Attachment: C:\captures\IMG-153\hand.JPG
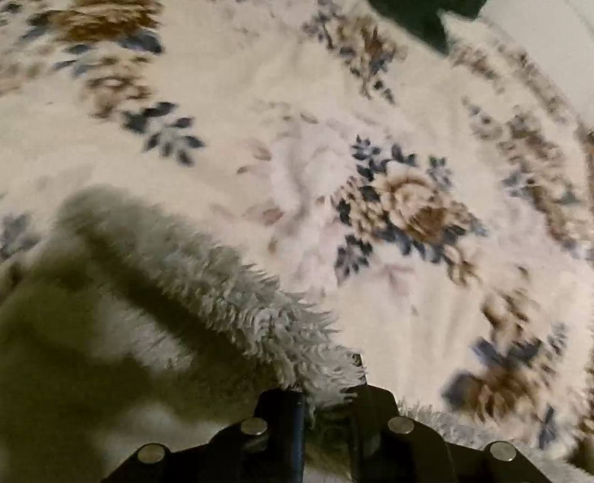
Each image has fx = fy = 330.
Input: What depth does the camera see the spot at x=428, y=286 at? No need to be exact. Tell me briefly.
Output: Roughly 34 cm from the viewpoint.
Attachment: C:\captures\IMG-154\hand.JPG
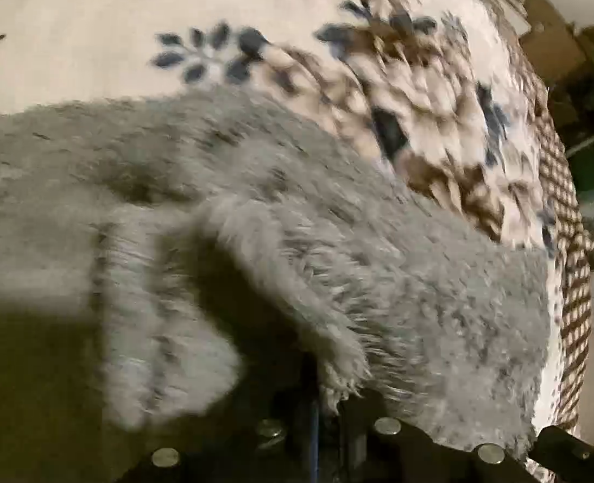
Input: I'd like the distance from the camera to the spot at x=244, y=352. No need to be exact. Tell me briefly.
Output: 12 cm from the camera.
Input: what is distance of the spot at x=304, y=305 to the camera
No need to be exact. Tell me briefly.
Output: 11 cm from the camera.
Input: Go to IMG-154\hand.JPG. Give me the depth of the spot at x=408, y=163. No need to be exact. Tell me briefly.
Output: 24 cm from the camera.
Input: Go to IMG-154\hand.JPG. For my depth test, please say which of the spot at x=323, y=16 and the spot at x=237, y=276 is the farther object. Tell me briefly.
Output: the spot at x=323, y=16
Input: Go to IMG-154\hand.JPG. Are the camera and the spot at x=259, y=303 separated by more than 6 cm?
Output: Yes
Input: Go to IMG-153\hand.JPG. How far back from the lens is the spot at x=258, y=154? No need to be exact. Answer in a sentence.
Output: The depth is 34 cm.
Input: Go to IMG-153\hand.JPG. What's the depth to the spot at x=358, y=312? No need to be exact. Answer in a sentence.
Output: The camera is 31 cm from the spot at x=358, y=312.
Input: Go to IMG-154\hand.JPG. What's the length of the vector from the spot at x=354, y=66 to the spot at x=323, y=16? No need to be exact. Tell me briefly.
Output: Around 6 cm.
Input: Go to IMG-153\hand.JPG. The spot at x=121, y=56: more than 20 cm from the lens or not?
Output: Yes
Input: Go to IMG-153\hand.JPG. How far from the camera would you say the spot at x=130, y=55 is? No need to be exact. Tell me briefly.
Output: Somewhere near 35 cm.
